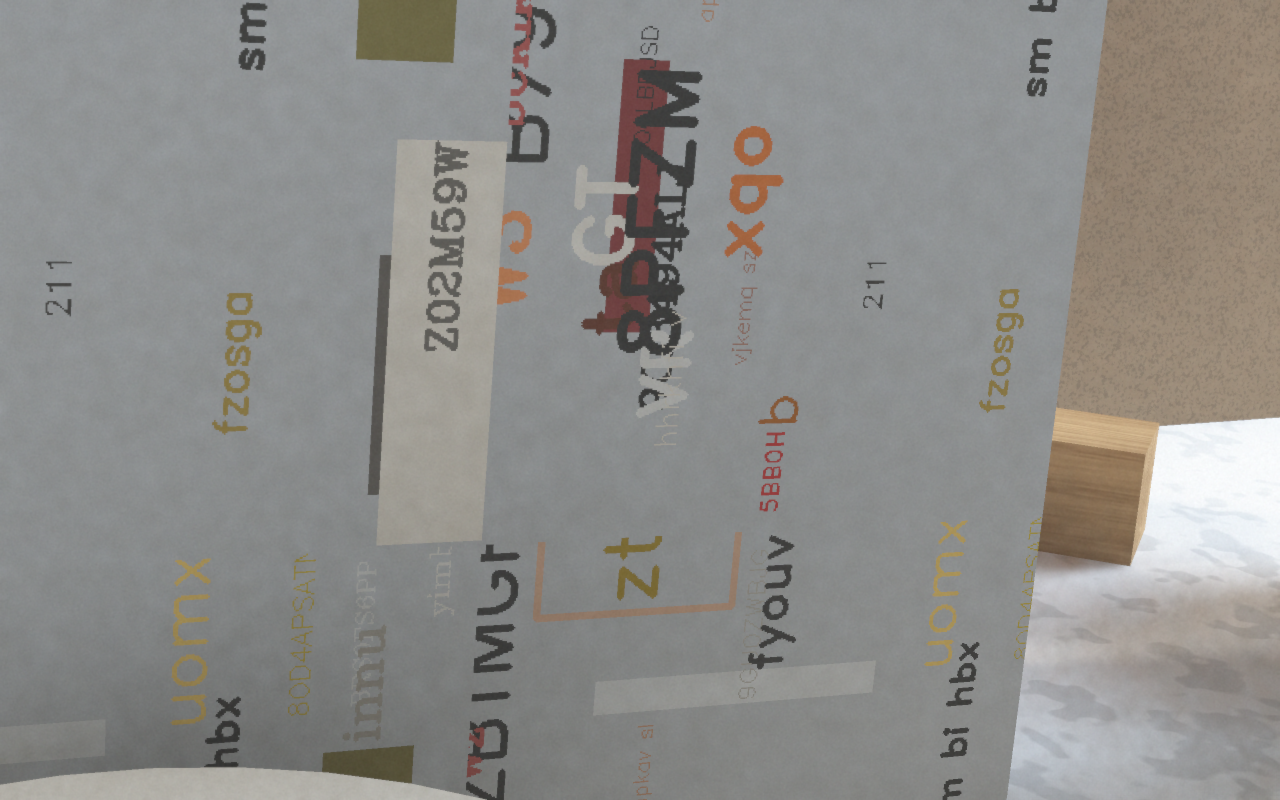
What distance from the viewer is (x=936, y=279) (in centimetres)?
24.9

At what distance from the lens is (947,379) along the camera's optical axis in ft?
0.830

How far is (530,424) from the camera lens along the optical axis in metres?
0.235

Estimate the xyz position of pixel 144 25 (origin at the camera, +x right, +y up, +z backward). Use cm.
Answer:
(-4.6, 3.5, -21.0)

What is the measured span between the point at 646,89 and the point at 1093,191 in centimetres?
24.2

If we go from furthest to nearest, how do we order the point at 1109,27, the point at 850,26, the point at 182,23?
the point at 1109,27
the point at 850,26
the point at 182,23

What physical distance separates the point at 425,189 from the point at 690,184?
0.094ft

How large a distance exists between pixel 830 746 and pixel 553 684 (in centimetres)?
3.6

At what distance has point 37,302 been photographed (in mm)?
213

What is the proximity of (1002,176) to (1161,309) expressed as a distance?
0.233 meters

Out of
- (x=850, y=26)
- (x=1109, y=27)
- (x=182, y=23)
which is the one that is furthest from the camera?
(x=1109, y=27)

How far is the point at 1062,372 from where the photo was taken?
1.519 ft

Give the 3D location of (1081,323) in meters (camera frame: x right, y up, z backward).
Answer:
(0.090, 0.016, -0.462)

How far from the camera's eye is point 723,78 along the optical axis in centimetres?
23.3

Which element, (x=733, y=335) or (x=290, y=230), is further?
(x=733, y=335)

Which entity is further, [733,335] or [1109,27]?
[1109,27]

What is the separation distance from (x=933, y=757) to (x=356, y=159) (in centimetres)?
10.0

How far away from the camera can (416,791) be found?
21.4 cm

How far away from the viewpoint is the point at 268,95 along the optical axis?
0.708 ft

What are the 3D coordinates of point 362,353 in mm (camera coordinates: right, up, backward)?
(-28, 5, -226)

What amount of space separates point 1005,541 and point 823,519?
2.4cm

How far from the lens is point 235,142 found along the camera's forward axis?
216 millimetres

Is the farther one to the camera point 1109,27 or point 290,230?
point 1109,27
